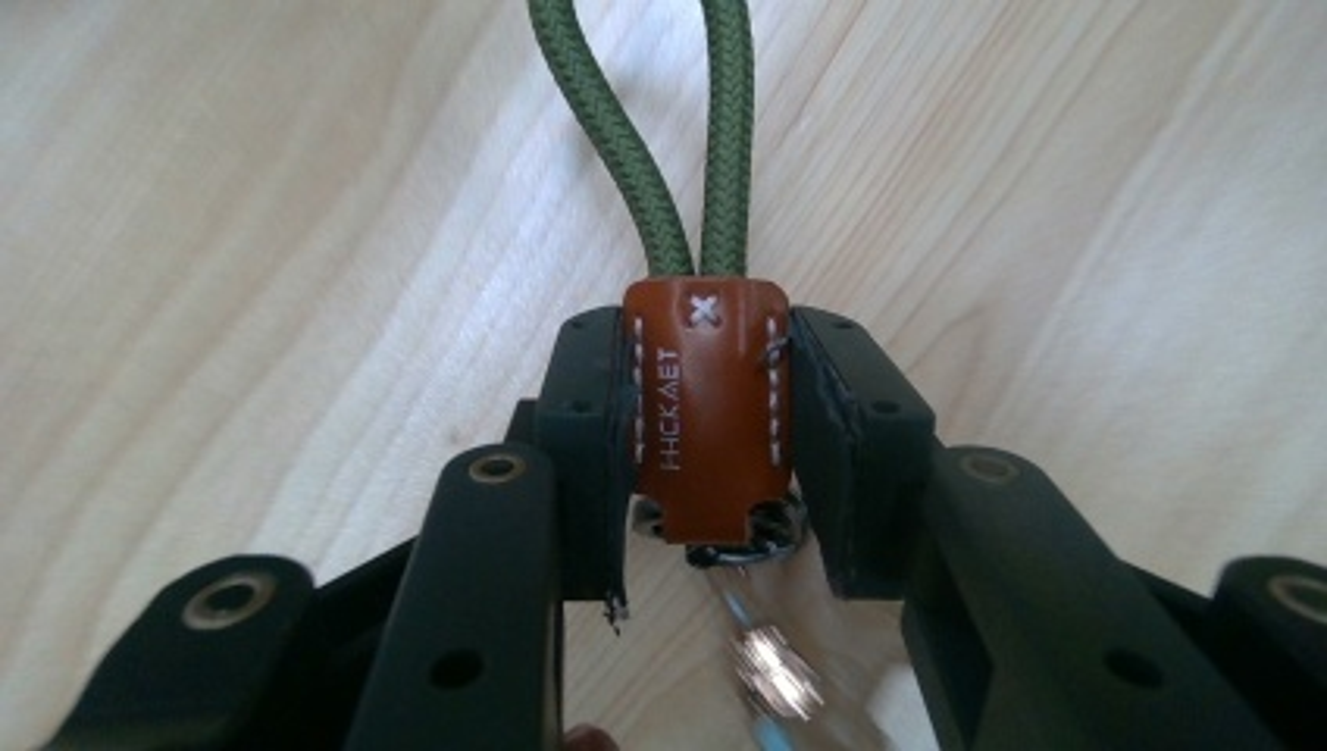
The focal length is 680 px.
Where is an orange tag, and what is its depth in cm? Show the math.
Position in the image: (702, 320)
Opposite edges: (704, 276), (710, 542)
Size in the image = √((710 - 704)² + (542 - 276)²) = 266 px
Actual size ≈ 3.8 cm
Depth = focal length · actual size / size in the image = 680 · 3.8 / 266 = 9.7 cm
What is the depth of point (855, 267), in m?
0.143
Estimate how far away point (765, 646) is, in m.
0.142
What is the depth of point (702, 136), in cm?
14.3
